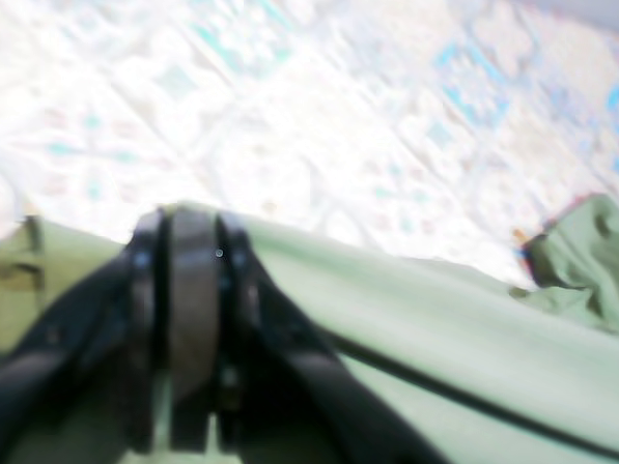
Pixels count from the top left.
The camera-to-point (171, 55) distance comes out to 0.400 m.
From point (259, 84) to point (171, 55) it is 0.070 m.
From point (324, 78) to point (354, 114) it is 0.037 m.
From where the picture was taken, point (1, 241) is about 0.282 m away.
